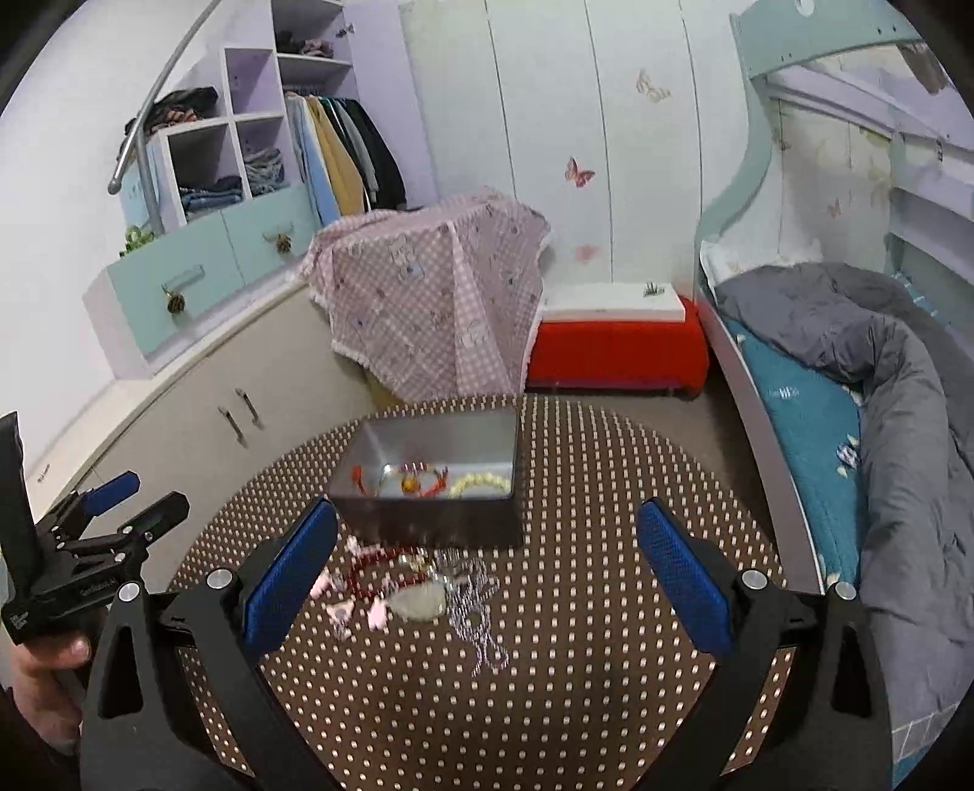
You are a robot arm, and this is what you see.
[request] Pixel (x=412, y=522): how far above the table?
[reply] 3.7 centimeters.
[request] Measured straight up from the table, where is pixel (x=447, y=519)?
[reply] 4.2 centimeters.
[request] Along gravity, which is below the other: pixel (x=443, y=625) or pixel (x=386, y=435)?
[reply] Pixel (x=443, y=625).
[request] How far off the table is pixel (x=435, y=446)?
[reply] 2.8 centimeters.
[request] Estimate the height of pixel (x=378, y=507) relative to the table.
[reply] 5.4 centimeters.
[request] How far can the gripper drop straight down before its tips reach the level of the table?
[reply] 15.3 centimeters.
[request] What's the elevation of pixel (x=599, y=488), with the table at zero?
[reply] 0.0 centimeters.
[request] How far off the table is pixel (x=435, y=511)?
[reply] 5.1 centimeters.
